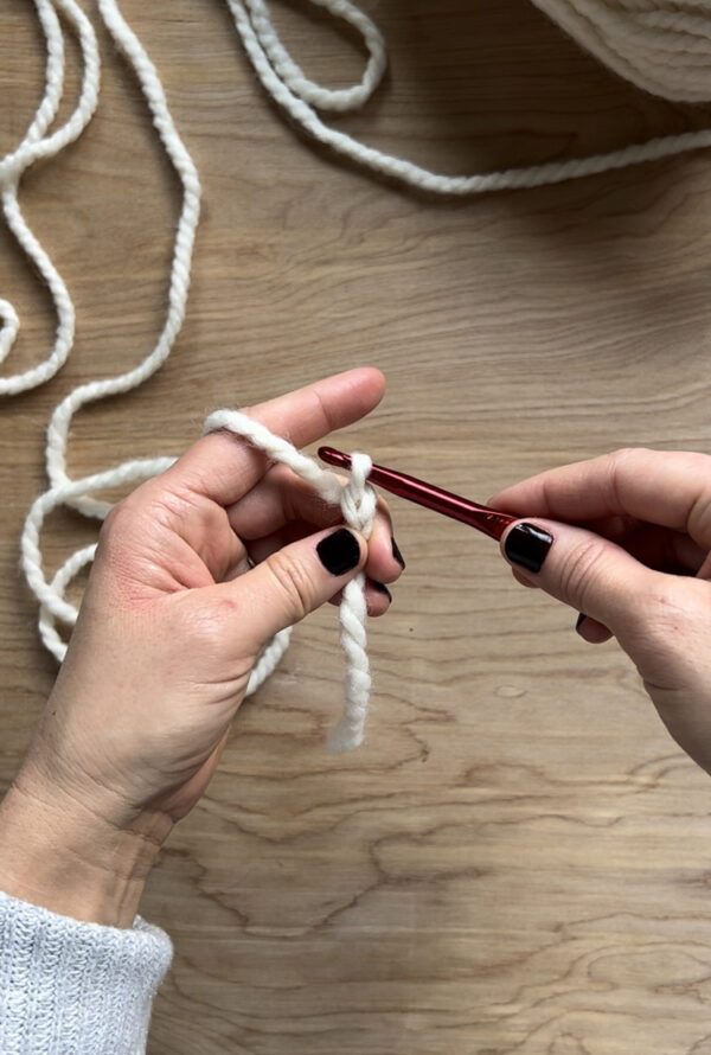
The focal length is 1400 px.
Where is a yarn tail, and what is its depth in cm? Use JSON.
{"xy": [354, 669], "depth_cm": 42.3}
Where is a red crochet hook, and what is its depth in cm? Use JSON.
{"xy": [428, 494], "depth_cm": 42.8}
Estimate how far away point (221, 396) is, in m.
0.506
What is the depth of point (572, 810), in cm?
48.7
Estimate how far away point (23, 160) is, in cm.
50.6
